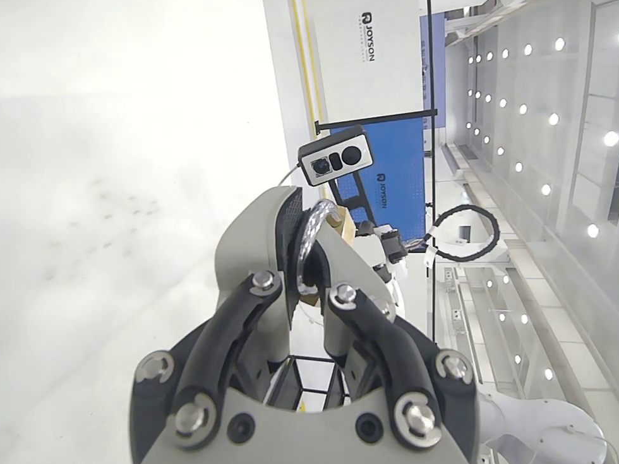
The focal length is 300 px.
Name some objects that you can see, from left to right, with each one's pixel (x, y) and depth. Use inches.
- black and silver camera: [347, 151], 10.7 in
- blue barrier panel: [393, 185], 124.1 in

